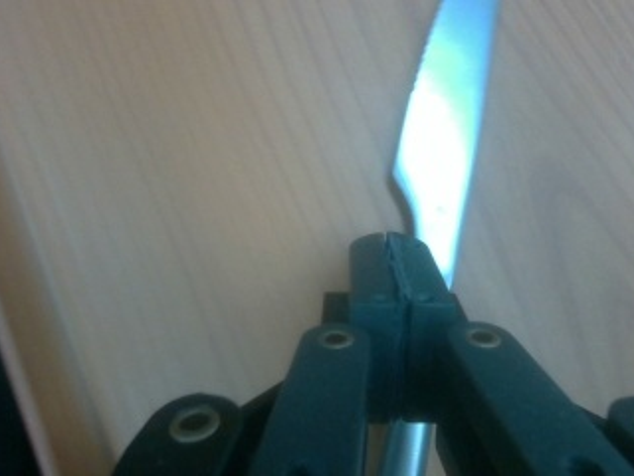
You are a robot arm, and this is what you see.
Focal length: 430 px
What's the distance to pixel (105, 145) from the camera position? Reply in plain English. From where the picture was taken, pixel (105, 145) is about 12.3 centimetres away.
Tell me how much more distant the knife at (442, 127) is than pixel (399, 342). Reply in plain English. Taking pixel (399, 342) as the reference, the knife at (442, 127) is farther away by 4.8 centimetres.
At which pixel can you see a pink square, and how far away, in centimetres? This photo doesn't show any pink square.
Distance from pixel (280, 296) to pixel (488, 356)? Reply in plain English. From pixel (488, 356) to pixel (280, 296) it is 6.4 centimetres.
